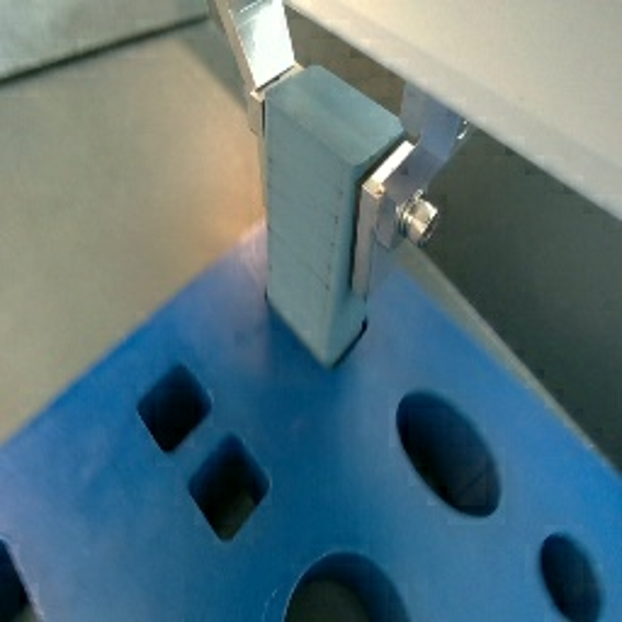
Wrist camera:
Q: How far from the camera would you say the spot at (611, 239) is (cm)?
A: about 18.8 centimeters
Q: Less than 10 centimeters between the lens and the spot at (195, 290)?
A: no
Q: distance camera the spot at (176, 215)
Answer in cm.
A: about 26.2 centimeters
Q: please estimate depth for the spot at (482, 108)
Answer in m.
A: about 0.072 meters
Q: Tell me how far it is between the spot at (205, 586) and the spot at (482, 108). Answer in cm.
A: about 12.6 centimeters
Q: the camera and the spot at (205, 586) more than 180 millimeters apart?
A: no
